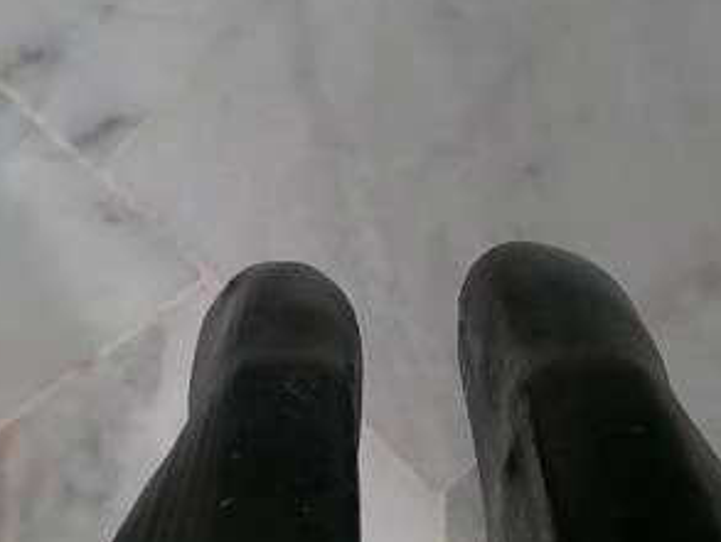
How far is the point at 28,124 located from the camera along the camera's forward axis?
67.4cm

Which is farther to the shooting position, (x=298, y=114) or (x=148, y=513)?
(x=298, y=114)

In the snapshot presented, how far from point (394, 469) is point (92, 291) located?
23.1 centimetres

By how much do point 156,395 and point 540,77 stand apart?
328 mm

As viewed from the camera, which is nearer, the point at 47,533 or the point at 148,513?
the point at 148,513

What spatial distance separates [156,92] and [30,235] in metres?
0.127

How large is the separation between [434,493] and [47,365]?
268mm

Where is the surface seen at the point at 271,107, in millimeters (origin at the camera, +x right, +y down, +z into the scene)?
(-59, -109, 667)

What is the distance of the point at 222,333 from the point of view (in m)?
0.098

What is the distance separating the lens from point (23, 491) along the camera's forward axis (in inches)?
26.13

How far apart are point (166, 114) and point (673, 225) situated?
1.118ft

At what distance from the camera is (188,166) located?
0.668 meters

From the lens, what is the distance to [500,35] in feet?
2.180

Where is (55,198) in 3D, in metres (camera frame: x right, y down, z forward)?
(-0.205, -0.049, 0.672)

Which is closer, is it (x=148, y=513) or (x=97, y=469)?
(x=148, y=513)

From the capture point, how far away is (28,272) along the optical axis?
67.1 centimetres

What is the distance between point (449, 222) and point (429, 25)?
0.429 feet

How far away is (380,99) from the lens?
0.666 metres

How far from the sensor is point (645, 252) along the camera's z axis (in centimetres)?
65.7

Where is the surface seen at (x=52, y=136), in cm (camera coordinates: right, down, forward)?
(-20.7, -9.0, 67.4)

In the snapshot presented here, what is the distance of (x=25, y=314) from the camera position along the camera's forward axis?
670 mm
